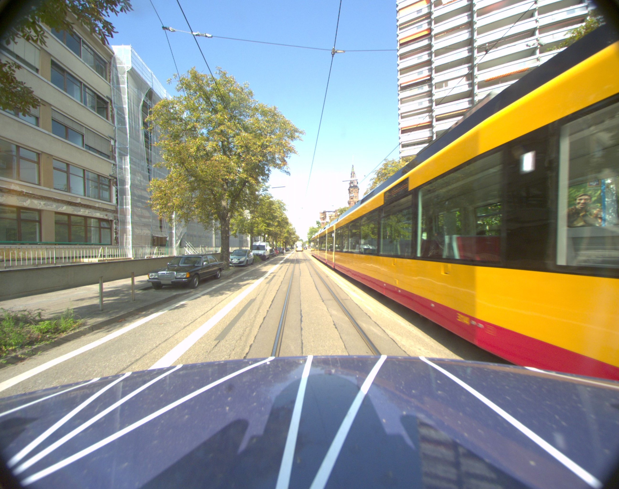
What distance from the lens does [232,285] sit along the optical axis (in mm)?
10496

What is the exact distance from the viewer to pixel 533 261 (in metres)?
1.98

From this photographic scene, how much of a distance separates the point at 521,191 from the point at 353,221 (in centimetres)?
489

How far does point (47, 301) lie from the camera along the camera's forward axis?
7.36m

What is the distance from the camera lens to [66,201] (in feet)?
56.4

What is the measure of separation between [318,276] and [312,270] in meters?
2.74

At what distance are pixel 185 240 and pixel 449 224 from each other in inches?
1283

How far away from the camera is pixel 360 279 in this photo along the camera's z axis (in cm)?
712

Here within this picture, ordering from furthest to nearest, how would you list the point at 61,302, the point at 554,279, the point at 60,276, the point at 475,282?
the point at 60,276 → the point at 61,302 → the point at 475,282 → the point at 554,279

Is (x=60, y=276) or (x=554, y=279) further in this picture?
(x=60, y=276)

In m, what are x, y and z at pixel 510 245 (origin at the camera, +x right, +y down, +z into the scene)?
(4.30, -0.04, 4.67)

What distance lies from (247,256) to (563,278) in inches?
770

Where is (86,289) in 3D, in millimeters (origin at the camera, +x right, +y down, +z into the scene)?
(-9586, 1812, 9282)

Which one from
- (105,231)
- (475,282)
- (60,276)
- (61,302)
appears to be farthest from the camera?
(105,231)

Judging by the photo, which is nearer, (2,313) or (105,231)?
(2,313)

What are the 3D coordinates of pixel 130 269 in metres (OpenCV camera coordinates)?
(-9.90, 1.24, 11.91)

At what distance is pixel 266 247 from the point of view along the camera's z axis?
28637 mm

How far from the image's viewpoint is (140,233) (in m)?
23.1

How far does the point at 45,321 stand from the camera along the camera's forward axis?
5273mm

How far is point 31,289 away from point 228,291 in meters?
6.48

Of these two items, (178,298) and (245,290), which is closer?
(178,298)

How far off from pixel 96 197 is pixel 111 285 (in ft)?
59.3

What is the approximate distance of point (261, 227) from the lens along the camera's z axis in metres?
32.1
